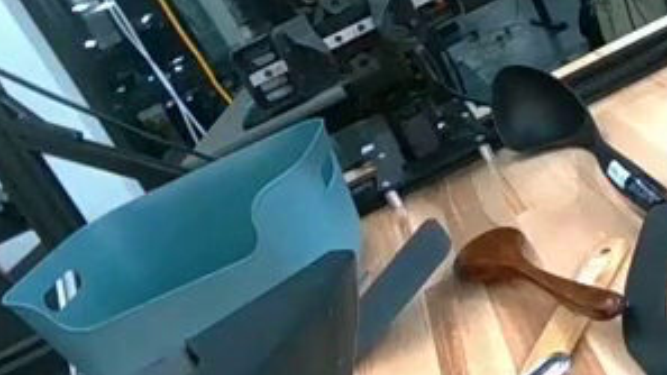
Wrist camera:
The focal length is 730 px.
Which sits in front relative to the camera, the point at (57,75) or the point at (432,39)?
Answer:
point at (432,39)
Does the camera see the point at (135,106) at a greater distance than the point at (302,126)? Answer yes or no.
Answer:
Yes
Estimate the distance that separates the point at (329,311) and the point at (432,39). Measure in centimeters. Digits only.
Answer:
57.6
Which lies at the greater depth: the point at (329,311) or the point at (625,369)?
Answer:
point at (625,369)
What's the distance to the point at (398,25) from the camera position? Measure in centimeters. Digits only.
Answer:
57.8
